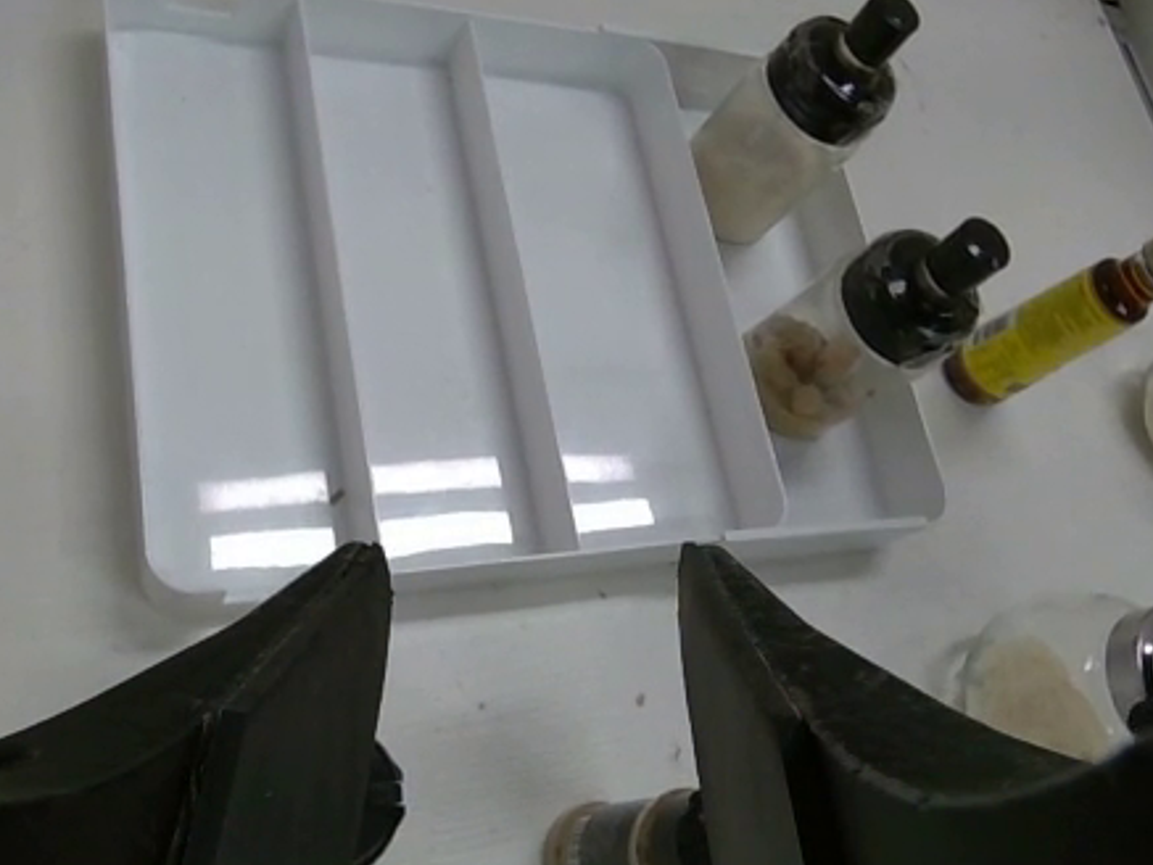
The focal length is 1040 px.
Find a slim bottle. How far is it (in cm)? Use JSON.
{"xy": [1025, 344], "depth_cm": 54.9}
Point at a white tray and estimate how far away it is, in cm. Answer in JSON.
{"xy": [434, 315], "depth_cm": 45.4}
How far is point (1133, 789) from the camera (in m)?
0.036
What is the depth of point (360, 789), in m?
0.128
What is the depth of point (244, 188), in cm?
43.6
